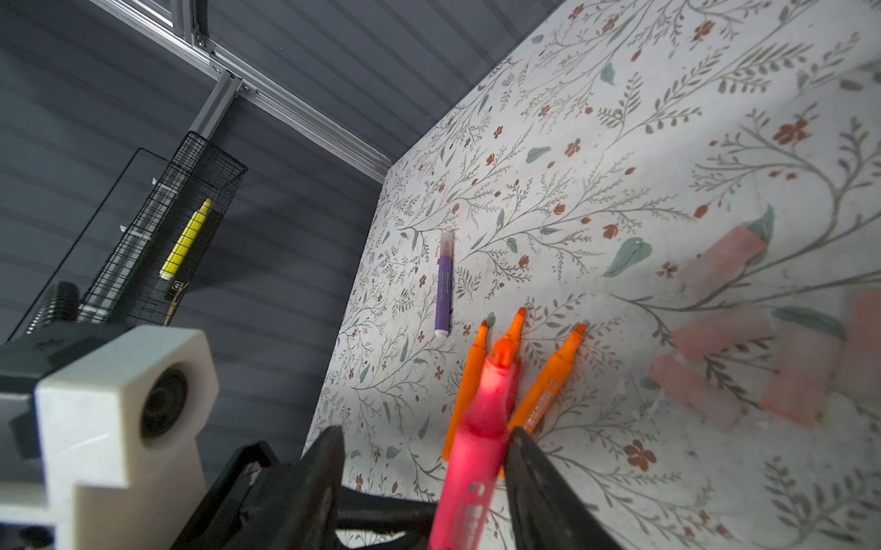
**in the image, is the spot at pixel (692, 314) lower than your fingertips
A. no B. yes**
A.

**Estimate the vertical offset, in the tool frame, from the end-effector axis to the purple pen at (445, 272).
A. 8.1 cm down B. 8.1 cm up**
A.

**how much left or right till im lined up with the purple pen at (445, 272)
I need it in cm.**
1.9 cm to the right

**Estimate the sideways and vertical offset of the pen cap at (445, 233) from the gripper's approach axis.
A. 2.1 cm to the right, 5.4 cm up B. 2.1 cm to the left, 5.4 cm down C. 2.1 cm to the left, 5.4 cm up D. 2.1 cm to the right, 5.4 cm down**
D.

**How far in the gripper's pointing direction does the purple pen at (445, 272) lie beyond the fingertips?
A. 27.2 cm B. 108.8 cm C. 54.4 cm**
A.

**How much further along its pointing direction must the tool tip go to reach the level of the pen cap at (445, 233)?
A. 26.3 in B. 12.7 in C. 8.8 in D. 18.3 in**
B.

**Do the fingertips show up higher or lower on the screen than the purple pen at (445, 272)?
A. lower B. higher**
A.

